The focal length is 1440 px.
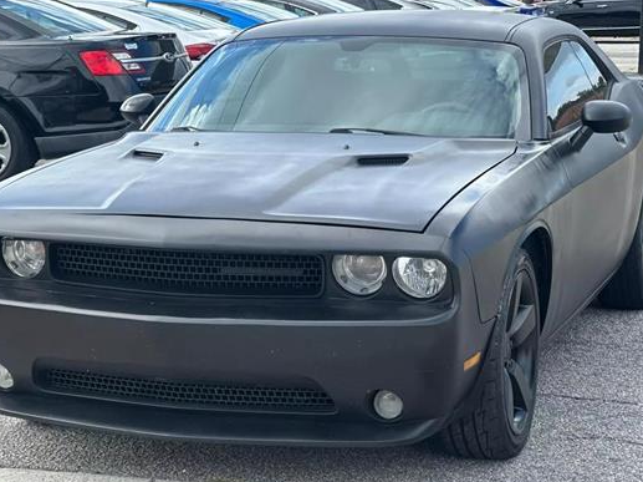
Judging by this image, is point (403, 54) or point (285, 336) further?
point (403, 54)

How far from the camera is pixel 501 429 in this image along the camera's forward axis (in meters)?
4.65

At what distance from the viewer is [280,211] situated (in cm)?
445

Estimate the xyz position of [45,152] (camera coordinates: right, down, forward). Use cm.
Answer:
(-208, -67, 1084)

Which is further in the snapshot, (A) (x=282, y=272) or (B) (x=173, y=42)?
(B) (x=173, y=42)

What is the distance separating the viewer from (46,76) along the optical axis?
35.2ft

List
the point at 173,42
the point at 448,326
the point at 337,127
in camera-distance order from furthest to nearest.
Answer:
1. the point at 173,42
2. the point at 337,127
3. the point at 448,326

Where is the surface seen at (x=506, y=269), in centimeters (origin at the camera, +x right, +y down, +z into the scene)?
(59, 9, 460)

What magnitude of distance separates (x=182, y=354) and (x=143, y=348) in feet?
0.41

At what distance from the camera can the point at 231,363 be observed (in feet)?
14.1

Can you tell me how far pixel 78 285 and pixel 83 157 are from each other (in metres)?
1.10

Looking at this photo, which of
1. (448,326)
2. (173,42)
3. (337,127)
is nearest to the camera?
(448,326)

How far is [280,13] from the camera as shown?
18.5 metres

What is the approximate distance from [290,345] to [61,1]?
9501 mm

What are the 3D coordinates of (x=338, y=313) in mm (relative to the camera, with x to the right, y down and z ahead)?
(52, 213, 4267)

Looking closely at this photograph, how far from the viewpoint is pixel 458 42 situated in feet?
19.6

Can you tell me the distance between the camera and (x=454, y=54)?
233 inches

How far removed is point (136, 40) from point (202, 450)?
22.3 feet

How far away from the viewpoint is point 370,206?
177 inches

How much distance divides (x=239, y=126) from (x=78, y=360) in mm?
1624

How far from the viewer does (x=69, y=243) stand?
4.53m

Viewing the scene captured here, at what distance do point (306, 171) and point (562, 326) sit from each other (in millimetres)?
1370

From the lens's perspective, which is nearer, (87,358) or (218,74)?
(87,358)
